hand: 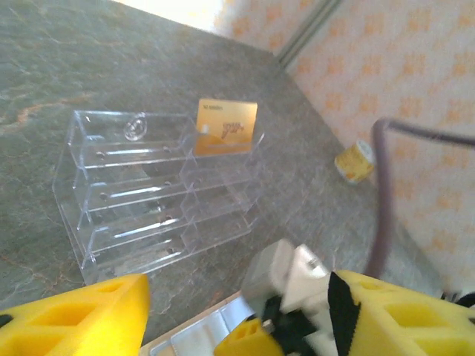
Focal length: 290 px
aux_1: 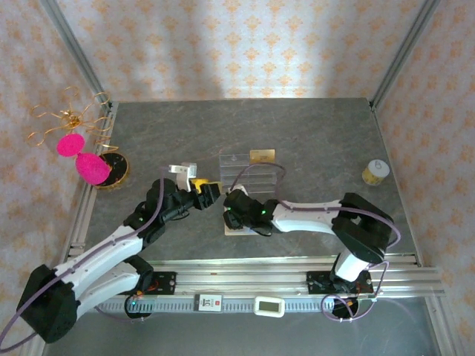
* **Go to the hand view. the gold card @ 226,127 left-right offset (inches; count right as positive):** -0.5
